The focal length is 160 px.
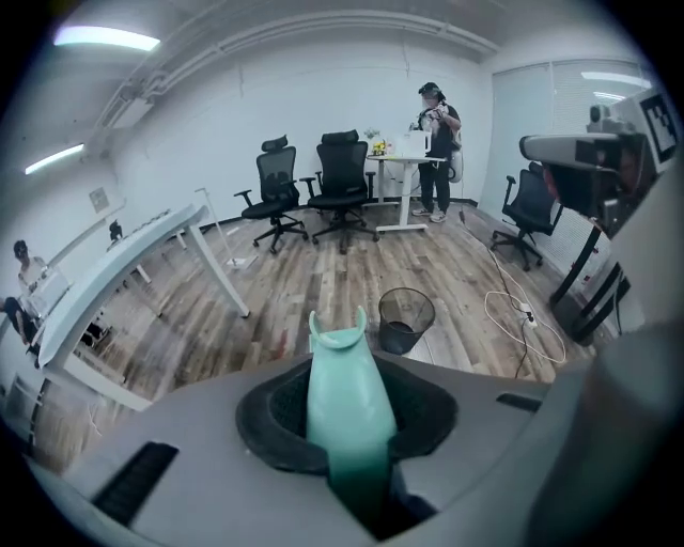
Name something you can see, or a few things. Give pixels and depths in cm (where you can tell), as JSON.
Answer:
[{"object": "person", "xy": [435, 151]}, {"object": "teal handle", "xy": [345, 397]}, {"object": "trash can", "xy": [407, 317], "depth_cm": 84.9}]

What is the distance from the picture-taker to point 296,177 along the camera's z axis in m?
2.354

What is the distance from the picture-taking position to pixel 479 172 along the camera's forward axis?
78.36 inches

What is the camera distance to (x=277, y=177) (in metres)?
1.586

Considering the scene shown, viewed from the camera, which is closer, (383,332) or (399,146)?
(383,332)

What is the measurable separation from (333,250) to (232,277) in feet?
3.289

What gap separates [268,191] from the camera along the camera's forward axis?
1.655 m

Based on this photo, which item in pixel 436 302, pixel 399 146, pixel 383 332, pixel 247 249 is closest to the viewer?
pixel 383 332

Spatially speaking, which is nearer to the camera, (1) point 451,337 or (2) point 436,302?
(1) point 451,337

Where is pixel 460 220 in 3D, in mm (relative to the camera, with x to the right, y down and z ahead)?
(1629, -716, 1883)

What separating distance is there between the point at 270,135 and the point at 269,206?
1568 mm

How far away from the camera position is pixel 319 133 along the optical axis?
6.319 feet

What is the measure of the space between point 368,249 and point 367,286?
482mm

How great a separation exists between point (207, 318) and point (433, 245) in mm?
2061

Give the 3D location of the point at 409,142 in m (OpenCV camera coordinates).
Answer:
(0.602, -1.156, 1.142)

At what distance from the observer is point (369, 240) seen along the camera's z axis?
5.211 feet

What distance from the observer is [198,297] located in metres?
1.179

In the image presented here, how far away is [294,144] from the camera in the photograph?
2021mm
